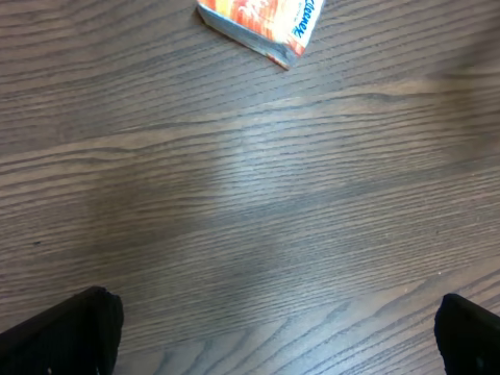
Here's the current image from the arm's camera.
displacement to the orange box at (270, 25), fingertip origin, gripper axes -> Left 0.3 cm, up 7.1 cm, forward 16.9 cm.
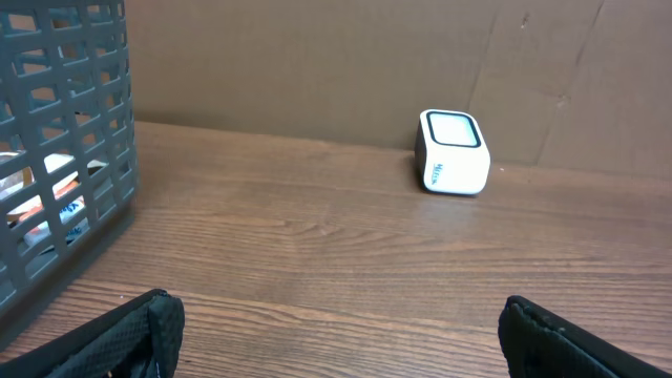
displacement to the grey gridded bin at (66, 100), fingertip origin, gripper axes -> Left 19.1 cm, up 2.4 cm, forward 17.1 cm.
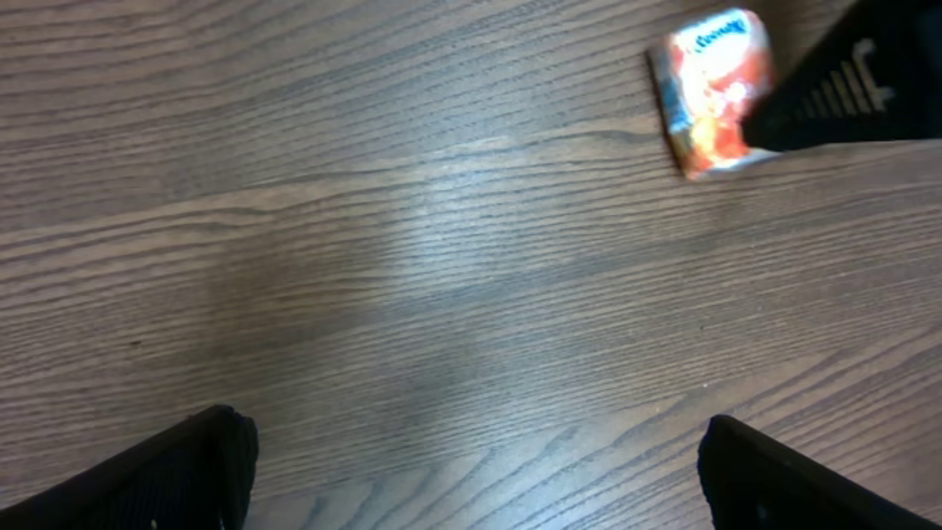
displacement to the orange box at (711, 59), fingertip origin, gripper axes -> Right 12.4 cm, up 6.0 cm, forward 19.8 cm.
